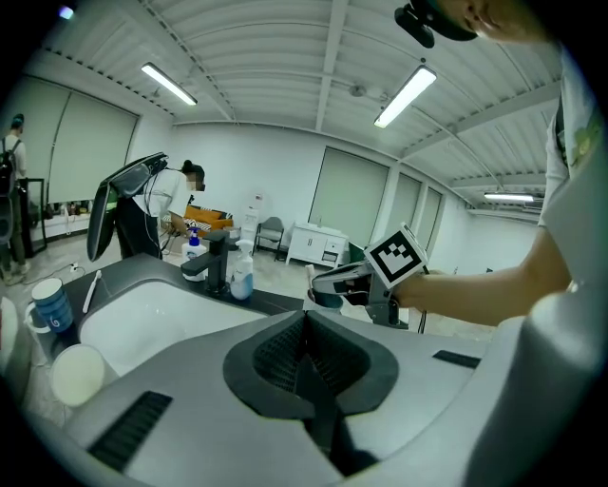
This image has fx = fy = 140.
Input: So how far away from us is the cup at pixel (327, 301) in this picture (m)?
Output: 0.28
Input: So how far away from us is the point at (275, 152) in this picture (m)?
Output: 2.80
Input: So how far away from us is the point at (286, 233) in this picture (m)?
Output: 3.15
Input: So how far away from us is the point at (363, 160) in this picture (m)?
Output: 2.94
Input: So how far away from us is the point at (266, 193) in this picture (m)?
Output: 2.97
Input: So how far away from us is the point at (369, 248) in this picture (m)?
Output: 0.19
